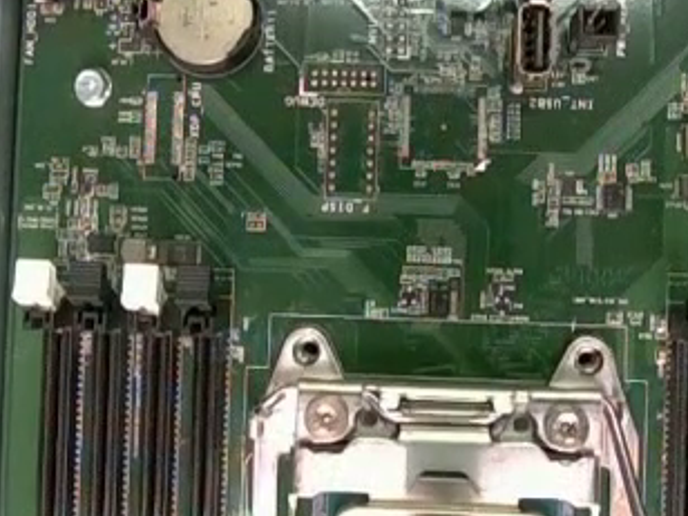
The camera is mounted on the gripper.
Can you tell how far the point at [470, 293] is from the camera? Roughly is fine. Tell me briefly.
Maybe 18 cm.
Let me know the depth of the point at [646, 311]. Roughly is fine. Answer in a sentence.
I'd say 17 cm.
How far does the point at [362, 139] lie from the point of view of this shot? Roughly is fine. Answer in a sentence.
The camera is 18 cm from the point at [362, 139].
How far is it from the point at [608, 117] over to the point at [646, 311]? Roughly is fine. Tell me briefly.
Somewhere around 4 cm.
The point at [608, 117] — depth? Roughly is fine. Tell me briefly.
Maybe 17 cm.
